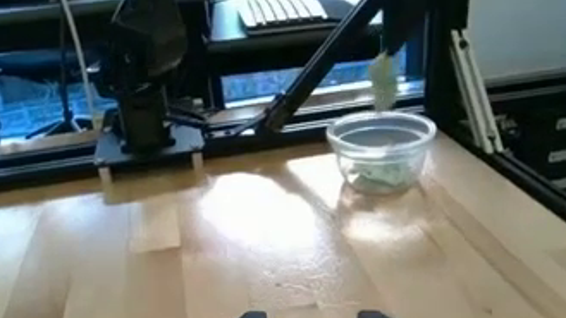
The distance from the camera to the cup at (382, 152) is 48.9 cm.
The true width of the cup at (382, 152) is 8.4 cm.
